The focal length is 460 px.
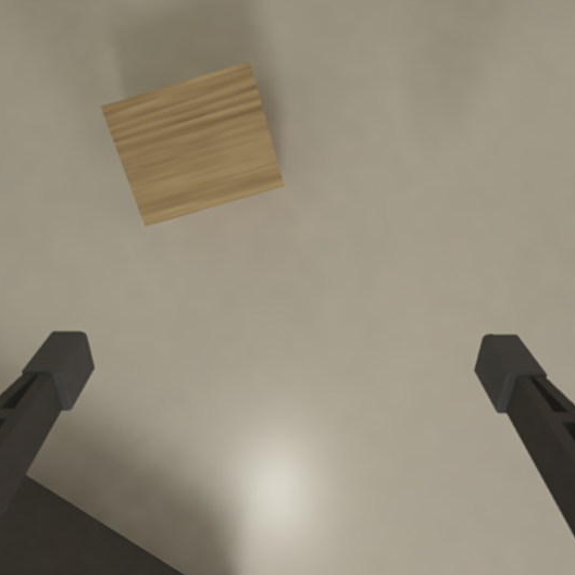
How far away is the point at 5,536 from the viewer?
17.2cm

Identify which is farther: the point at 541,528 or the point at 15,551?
the point at 541,528

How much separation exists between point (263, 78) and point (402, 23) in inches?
2.00

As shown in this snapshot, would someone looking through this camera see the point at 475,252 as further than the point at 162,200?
Yes

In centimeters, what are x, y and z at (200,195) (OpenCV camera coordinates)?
(-2.7, -2.9, 14.4)

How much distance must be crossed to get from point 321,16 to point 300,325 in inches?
4.36

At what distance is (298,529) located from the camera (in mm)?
214

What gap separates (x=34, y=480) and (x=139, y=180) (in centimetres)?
14.3

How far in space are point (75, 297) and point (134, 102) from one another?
81mm

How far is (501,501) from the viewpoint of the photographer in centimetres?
21.5

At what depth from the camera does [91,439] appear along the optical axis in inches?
7.73

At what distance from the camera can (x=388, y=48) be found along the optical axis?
160mm

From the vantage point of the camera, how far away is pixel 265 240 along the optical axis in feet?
0.579

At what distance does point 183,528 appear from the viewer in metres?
0.211

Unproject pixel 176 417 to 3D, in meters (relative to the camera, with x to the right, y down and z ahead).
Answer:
(-0.047, 0.055, 0.195)

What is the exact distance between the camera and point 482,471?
0.210 meters
